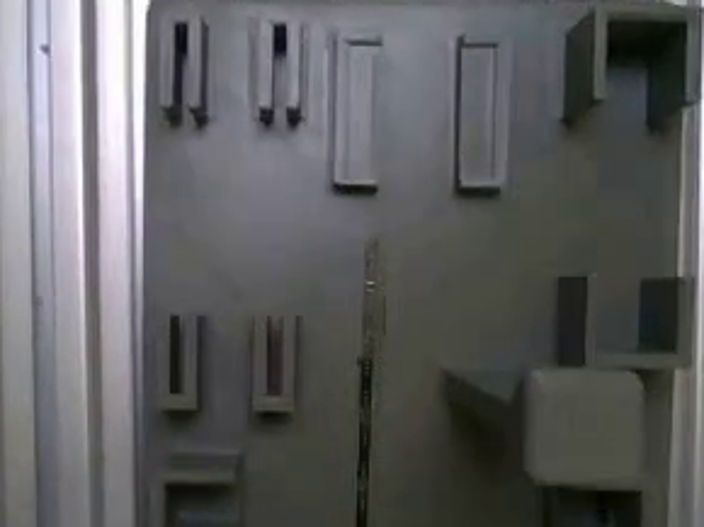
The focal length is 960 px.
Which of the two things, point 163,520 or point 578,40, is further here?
point 578,40

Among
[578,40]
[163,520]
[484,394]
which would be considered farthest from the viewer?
[578,40]

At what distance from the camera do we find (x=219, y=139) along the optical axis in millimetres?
373

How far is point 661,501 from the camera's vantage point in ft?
1.25

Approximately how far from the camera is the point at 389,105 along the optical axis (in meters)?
0.38

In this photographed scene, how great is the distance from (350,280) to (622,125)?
121 mm

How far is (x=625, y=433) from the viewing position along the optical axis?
0.24 m

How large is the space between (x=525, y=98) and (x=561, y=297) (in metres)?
0.08

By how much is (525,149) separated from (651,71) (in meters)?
0.06

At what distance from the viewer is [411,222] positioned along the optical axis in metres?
0.38

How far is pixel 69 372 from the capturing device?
1.216 feet

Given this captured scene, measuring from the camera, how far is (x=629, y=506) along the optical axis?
34.6 centimetres

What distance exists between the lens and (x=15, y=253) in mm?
372

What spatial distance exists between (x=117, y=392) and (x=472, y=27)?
0.647 feet

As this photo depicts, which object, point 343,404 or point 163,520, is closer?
point 163,520

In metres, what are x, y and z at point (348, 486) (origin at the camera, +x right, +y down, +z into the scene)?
(-0.002, 0.088, 0.371)

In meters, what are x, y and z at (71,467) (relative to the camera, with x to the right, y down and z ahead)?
(-0.112, 0.081, 0.368)
